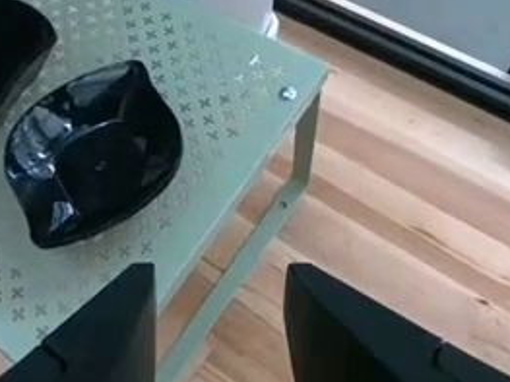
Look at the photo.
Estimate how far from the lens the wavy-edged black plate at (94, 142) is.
It's roughly 12.8 in from the lens.

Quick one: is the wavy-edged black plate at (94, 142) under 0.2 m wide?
yes

